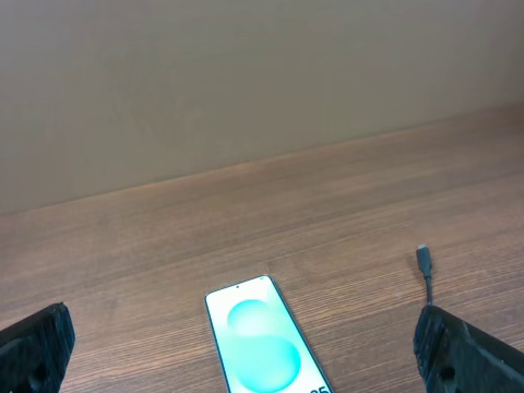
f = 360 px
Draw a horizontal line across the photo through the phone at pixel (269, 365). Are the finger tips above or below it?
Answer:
above
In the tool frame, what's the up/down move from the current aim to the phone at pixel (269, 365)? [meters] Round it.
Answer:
down by 0.16 m
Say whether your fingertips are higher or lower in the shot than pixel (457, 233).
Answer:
lower
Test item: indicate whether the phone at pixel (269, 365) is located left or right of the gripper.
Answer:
right
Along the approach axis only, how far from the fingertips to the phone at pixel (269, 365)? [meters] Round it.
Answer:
0.12 m
